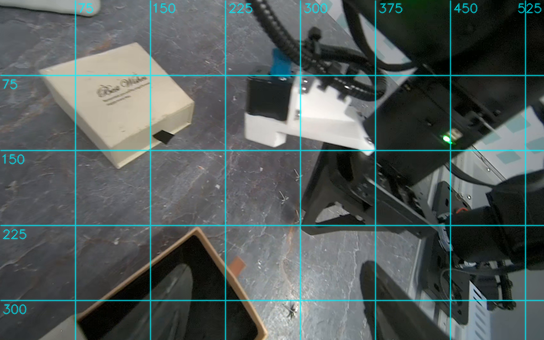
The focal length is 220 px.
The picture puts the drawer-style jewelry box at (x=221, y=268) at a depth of 16.9 centimetres.
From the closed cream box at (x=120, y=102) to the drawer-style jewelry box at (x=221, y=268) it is 14.8 centimetres.
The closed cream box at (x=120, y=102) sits 17.5 centimetres from the camera.
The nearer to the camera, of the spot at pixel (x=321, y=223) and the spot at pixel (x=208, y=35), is the spot at pixel (x=321, y=223).
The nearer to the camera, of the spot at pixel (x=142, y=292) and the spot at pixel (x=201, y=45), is the spot at pixel (x=142, y=292).
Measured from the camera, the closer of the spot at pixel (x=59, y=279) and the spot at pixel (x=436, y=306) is the spot at pixel (x=59, y=279).
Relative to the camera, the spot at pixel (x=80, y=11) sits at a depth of 21.9 centimetres.
